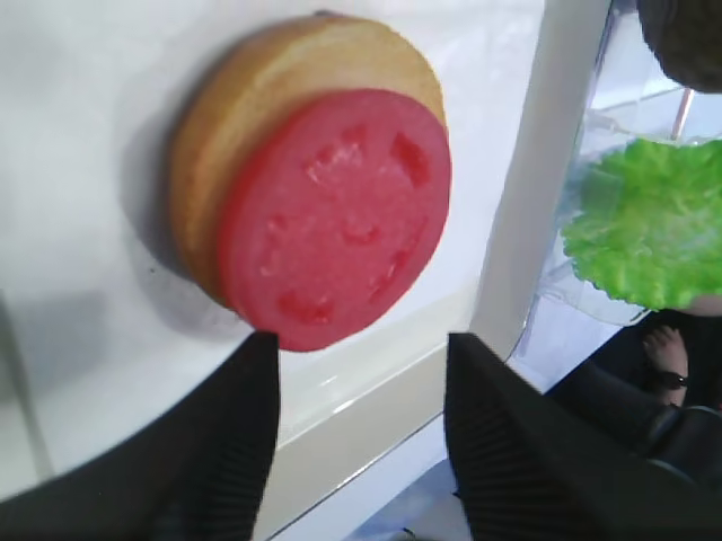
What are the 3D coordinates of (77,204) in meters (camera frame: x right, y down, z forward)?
(-0.067, -0.009, 0.131)

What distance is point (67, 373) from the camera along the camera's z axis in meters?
0.148

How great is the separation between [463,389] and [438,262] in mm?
150

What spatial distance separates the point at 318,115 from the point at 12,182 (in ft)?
0.228

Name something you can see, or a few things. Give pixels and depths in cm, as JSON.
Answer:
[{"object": "red tomato slice", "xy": [339, 220], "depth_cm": 16.0}]

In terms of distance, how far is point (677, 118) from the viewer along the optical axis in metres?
0.405

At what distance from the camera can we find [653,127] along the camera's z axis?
14.99 inches

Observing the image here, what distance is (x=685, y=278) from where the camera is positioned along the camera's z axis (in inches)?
12.92

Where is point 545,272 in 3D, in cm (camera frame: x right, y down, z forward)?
(11.5, 1.7, 34.8)

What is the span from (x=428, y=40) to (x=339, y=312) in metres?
0.096

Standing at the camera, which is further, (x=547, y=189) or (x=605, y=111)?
(x=605, y=111)

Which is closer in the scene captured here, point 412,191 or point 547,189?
point 412,191

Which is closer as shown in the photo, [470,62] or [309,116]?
[309,116]

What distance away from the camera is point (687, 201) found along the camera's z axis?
29.4 centimetres

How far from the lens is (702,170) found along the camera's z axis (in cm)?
28.7

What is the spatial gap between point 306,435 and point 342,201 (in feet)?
0.406

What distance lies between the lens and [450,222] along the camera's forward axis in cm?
24.3

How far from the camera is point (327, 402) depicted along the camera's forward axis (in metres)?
0.238
